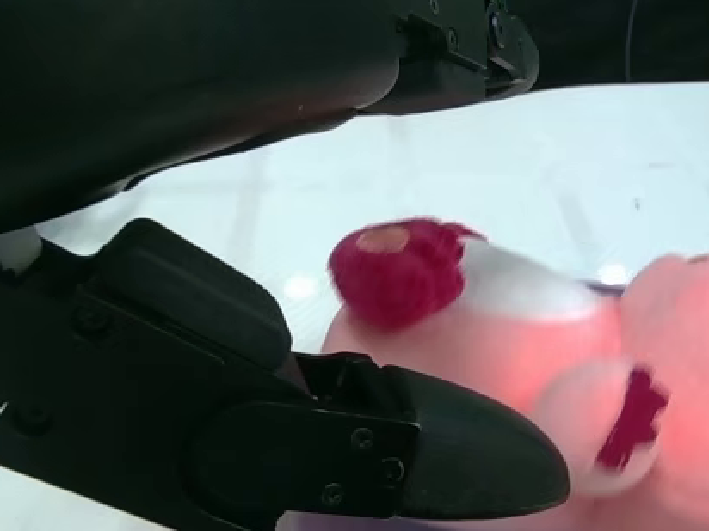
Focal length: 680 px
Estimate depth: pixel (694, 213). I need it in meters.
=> 0.374 meters
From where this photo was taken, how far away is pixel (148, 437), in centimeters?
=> 8.9 centimeters
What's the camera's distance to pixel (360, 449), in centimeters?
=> 9.8 centimeters
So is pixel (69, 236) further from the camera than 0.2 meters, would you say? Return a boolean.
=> true
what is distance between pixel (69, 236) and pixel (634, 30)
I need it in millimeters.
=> 621 millimeters
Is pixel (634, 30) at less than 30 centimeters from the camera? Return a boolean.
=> false
